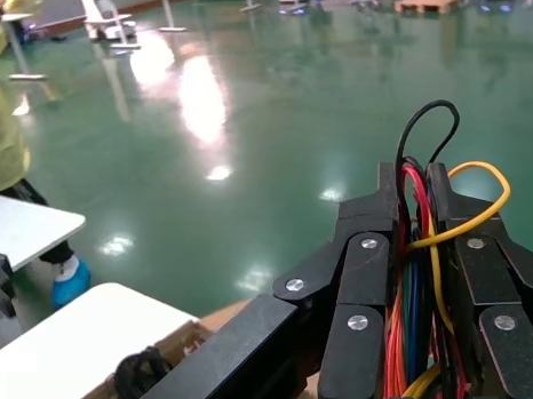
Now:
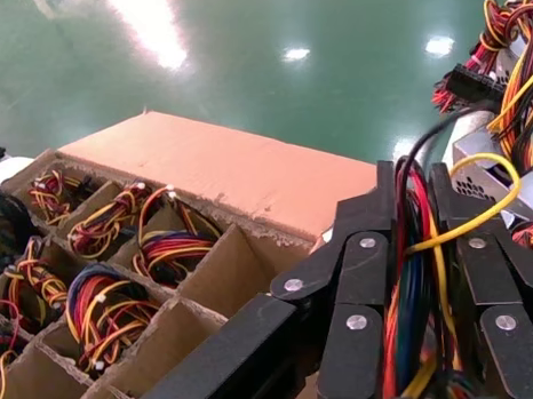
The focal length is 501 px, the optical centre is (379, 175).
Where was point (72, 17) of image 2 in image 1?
[152, 131]
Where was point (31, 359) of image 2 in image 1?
out of view
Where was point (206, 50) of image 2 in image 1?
[265, 181]
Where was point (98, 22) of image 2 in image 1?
[174, 139]
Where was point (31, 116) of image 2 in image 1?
[99, 216]
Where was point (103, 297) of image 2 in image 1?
out of view
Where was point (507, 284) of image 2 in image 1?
on the gripper
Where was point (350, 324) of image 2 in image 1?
on the gripper
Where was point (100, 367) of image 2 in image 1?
out of view
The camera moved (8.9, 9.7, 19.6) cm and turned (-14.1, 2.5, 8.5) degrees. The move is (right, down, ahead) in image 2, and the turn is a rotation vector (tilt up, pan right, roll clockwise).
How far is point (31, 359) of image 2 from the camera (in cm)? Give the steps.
In image 1: out of view, so can't triangulate
Estimated depth ≈ 40.2 cm
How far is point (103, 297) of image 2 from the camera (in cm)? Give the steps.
In image 1: out of view, so can't triangulate
Estimated depth ≈ 39.6 cm
